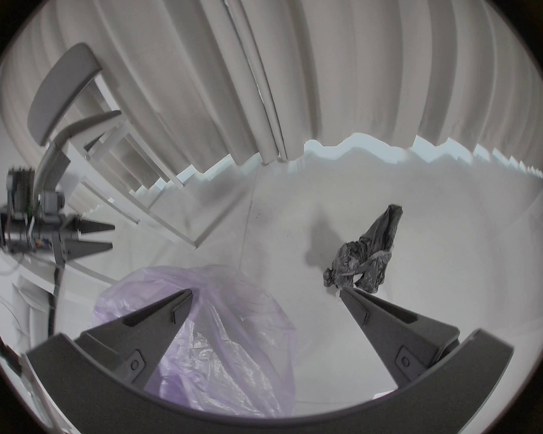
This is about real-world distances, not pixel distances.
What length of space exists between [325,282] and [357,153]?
1.551 feet

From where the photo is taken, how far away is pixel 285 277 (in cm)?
33.2

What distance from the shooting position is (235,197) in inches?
20.27

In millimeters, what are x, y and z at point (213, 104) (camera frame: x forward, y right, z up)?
(370, -173, 337)

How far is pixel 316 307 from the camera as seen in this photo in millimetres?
279

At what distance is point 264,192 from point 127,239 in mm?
740

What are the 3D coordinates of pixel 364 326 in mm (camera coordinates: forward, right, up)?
(67, 53, -62)

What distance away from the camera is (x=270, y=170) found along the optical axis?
544 mm

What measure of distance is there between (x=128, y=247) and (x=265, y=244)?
2.277ft

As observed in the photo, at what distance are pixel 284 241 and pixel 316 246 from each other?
0.080 metres

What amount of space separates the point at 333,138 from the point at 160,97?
1.983 ft

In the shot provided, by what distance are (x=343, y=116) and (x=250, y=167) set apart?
38.5cm

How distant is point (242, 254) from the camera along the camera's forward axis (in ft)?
1.280

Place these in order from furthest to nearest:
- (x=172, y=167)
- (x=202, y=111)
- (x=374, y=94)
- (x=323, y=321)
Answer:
1. (x=172, y=167)
2. (x=202, y=111)
3. (x=374, y=94)
4. (x=323, y=321)

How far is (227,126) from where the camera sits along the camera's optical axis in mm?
443

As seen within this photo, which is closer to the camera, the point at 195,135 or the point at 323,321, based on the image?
the point at 323,321

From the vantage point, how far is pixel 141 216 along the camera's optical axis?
11.01 inches

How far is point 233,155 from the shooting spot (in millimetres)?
537

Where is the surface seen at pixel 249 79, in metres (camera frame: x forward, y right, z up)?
(0.302, -0.054, 0.350)

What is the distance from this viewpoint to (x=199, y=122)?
0.483 metres

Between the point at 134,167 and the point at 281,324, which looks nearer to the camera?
the point at 281,324

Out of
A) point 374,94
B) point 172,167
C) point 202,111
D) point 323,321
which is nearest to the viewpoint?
point 323,321

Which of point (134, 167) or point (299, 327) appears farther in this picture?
point (134, 167)
